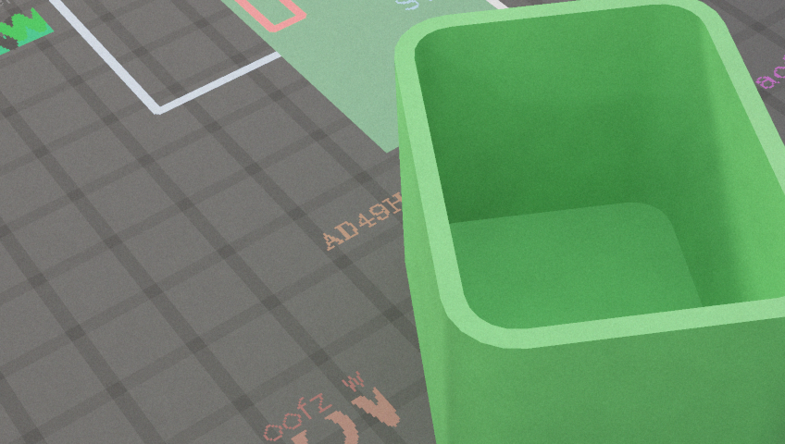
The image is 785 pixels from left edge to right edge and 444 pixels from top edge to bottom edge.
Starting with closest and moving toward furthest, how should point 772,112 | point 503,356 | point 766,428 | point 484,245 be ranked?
point 503,356
point 766,428
point 484,245
point 772,112

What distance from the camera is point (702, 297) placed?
368 millimetres

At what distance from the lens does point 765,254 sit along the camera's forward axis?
0.310 metres

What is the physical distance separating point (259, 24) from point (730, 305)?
25.0 cm

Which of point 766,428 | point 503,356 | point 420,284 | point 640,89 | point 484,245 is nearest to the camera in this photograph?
point 503,356

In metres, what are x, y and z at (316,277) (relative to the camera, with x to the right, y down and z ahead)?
(-0.023, 0.017, 0.386)

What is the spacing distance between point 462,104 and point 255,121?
10.0 cm

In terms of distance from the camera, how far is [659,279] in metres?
0.376

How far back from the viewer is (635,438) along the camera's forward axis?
296 mm

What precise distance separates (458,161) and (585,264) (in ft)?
0.160

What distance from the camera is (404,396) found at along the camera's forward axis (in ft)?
1.164

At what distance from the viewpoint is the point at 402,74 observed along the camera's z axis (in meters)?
0.327

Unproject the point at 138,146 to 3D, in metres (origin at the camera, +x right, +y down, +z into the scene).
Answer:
(-0.085, -0.025, 0.429)

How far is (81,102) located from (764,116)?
240 millimetres

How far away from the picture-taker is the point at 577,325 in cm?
26.9

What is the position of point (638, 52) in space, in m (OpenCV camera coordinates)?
(0.068, -0.047, 0.354)

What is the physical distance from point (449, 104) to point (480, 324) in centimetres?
10.4

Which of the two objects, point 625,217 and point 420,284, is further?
point 625,217

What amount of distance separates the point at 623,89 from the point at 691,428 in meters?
0.109

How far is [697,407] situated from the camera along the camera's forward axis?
28.9 cm

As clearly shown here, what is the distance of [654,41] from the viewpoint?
0.351 metres

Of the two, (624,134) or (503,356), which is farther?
(624,134)
